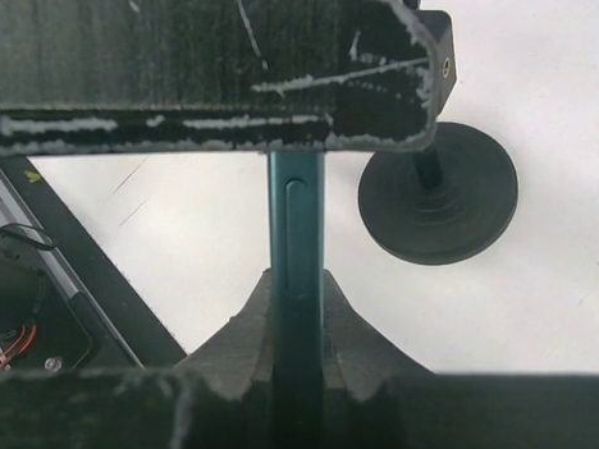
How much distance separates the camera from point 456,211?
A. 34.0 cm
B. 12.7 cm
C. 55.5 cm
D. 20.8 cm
A
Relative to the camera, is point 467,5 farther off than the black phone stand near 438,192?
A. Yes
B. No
A
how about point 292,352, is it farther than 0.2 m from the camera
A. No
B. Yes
A
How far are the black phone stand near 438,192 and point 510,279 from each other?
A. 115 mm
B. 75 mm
B
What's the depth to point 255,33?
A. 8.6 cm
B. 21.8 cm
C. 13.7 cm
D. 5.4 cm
D
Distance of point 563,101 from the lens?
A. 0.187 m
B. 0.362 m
B
